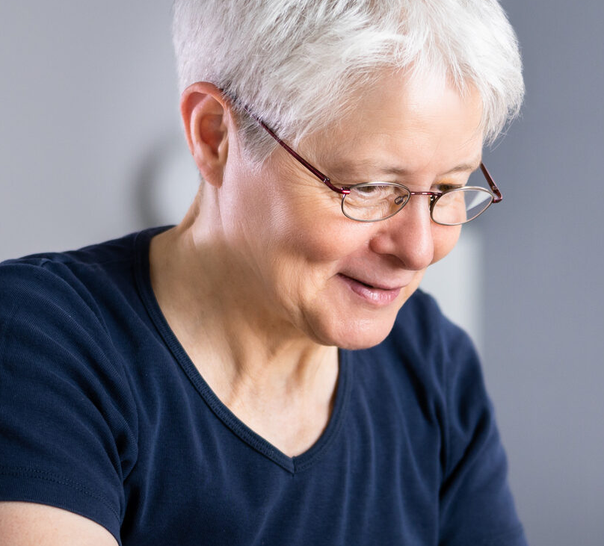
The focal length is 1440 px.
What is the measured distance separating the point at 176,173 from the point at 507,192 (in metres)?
1.05

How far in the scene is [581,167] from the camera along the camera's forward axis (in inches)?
138

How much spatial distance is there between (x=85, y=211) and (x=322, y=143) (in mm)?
3071

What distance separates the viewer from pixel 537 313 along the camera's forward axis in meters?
3.55

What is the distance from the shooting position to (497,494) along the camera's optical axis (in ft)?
4.64

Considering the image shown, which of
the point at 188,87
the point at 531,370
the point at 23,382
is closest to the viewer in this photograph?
the point at 23,382

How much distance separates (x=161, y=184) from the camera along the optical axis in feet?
13.8

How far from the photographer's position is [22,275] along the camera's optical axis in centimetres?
115

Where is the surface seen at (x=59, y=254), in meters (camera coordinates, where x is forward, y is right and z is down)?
(1.27, -0.21, -0.02)

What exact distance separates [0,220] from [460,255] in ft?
5.65

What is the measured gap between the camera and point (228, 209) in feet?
4.11

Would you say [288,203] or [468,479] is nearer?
[288,203]

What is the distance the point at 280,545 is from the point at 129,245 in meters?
0.31

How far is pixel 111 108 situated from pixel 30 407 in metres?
3.25

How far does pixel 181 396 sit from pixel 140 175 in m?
3.09

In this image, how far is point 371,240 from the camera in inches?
46.9

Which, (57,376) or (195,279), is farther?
(195,279)

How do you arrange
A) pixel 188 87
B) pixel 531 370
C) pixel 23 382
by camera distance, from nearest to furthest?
pixel 23 382, pixel 188 87, pixel 531 370

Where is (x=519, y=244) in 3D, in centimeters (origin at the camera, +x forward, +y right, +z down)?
(361, 55, -7)

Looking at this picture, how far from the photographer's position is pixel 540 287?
3.56 meters

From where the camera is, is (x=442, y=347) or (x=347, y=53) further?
(x=442, y=347)

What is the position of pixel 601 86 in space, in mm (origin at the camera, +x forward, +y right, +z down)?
(3470, 720, -449)

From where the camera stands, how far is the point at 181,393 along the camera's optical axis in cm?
121
